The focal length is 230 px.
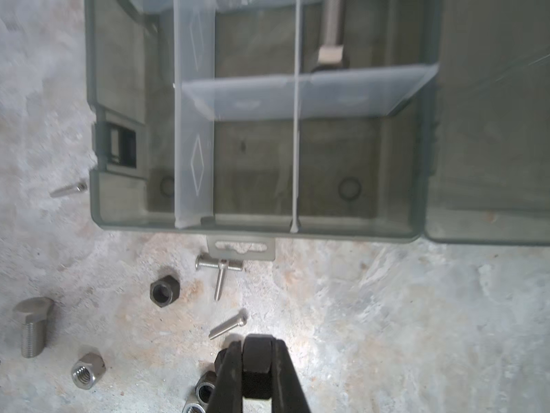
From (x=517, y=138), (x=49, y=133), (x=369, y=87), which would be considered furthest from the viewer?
(x=49, y=133)

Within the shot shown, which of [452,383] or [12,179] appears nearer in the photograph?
[452,383]

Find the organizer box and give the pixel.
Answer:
[261, 229]

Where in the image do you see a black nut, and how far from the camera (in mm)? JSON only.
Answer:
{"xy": [256, 370], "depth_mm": 70}

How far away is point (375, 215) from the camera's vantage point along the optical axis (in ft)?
0.56

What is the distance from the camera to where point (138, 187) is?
180 millimetres

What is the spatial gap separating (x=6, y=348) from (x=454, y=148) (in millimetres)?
433

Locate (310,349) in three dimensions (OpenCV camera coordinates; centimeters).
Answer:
(2.8, 10.6, 18.0)

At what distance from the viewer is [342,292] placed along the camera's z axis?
0.18 meters

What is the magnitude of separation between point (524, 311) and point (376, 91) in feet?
0.56

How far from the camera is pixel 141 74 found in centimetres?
18.6

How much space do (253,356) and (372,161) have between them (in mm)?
143

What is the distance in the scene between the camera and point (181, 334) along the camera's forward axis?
0.622ft

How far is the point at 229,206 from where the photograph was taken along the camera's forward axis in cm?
18.1

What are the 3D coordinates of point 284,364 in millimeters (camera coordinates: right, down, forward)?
(3, 49, 74)

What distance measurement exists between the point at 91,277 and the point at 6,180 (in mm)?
121

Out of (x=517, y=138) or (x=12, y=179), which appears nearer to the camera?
(x=517, y=138)

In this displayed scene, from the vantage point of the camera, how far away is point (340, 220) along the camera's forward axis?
0.17 m

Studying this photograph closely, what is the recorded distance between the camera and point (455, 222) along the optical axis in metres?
0.17
